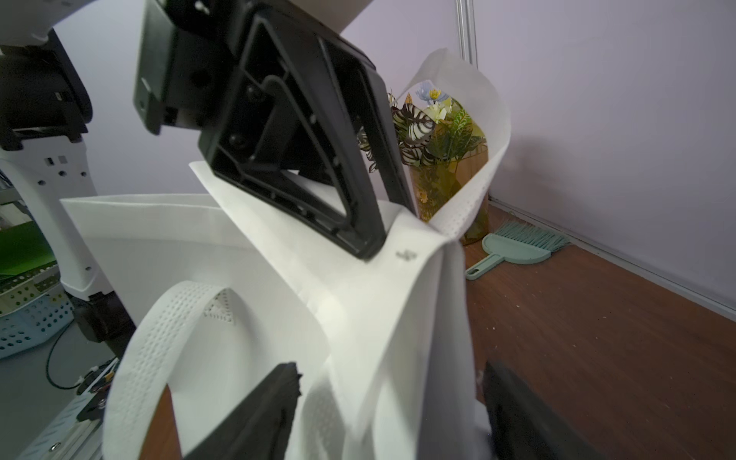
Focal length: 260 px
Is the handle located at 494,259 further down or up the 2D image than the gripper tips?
The handle located at 494,259 is further up in the 2D image.
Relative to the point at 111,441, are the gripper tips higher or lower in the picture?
In the picture, the gripper tips appear higher than the point at 111,441.
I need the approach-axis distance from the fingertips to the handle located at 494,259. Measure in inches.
The approach-axis offset between the TCP and the handle located at 494,259 is 13 inches.
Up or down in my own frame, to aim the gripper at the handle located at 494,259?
For pointing at the handle located at 494,259, the required vertical shift in the gripper's own frame is down.
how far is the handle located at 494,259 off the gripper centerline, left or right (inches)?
The side offset from the fingertips to the handle located at 494,259 works out to 8 inches to the right.
